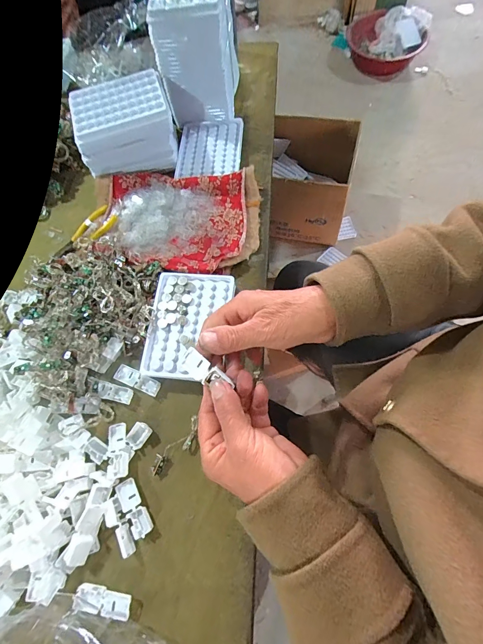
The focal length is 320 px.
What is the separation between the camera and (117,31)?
0.542 meters

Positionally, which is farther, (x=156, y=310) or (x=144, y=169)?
(x=144, y=169)

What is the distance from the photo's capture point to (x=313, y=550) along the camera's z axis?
219 mm

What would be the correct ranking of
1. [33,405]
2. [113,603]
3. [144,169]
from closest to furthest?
1. [113,603]
2. [33,405]
3. [144,169]

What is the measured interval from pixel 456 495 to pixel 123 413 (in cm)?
32.1

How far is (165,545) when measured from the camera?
1.058ft

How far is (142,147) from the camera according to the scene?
0.454 meters

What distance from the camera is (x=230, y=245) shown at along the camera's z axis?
427 mm

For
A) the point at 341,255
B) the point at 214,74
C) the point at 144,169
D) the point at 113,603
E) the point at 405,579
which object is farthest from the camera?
the point at 341,255

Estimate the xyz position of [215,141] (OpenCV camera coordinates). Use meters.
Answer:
(-0.039, -0.279, 0.501)

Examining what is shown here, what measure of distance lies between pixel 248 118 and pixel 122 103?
0.202 meters

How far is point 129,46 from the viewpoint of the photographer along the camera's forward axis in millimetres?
547

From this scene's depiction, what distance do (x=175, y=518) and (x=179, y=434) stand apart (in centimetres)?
8.1

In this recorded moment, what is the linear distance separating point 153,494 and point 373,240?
118.9 cm

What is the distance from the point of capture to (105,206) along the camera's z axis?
45.8 centimetres

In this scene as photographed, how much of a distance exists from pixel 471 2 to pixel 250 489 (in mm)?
2605

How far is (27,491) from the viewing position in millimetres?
317

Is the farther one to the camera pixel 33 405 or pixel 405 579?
pixel 33 405

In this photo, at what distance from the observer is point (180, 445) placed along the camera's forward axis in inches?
14.01

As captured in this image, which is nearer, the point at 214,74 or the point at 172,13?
the point at 172,13

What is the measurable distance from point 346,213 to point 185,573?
124.8 centimetres

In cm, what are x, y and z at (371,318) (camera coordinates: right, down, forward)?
(10.9, -0.3, 27.2)

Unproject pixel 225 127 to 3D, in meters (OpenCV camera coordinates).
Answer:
(-0.025, -0.304, 0.507)
